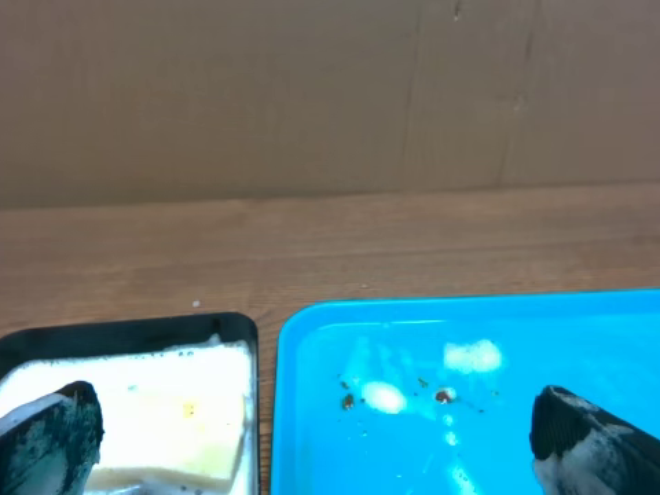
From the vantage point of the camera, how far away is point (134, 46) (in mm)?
493

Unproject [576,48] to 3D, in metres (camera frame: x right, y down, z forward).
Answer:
(0.299, -0.241, 0.548)

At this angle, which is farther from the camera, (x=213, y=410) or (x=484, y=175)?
(x=484, y=175)

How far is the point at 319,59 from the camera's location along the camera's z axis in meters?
0.522

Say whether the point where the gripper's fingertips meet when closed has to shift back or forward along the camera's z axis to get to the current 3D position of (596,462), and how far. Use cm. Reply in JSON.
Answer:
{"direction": "back", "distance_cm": 1.9}

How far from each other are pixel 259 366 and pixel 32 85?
0.439 meters

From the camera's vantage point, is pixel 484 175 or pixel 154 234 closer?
pixel 154 234

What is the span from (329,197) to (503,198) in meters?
0.234

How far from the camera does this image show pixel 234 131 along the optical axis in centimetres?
56.0

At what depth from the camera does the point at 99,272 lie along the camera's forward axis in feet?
1.470

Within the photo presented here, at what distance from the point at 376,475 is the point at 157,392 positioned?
148mm

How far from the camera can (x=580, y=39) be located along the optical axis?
0.542m

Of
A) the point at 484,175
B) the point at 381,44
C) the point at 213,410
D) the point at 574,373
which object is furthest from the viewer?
the point at 484,175

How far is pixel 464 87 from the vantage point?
1.833 feet

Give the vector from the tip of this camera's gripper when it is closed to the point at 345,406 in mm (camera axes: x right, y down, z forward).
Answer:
(14, 72, 203)

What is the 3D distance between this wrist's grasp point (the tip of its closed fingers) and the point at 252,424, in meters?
0.186

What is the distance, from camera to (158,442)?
0.782ft

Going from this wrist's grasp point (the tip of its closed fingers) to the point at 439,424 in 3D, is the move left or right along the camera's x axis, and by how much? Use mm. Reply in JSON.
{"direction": "right", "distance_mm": 74}

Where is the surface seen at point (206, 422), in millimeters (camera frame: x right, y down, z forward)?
(-70, 99, 250)

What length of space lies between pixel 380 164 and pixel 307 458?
423mm

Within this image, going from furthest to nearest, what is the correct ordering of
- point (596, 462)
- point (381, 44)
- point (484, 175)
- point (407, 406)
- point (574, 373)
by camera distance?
point (484, 175), point (381, 44), point (574, 373), point (407, 406), point (596, 462)

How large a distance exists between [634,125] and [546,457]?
26.42 inches

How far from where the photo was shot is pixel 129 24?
1.577 feet

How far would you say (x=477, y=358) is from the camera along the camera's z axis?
340mm

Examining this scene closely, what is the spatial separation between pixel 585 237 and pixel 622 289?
103 millimetres

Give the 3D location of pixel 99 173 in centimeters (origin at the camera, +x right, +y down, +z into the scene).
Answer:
(-30.1, -9.6, 57.2)
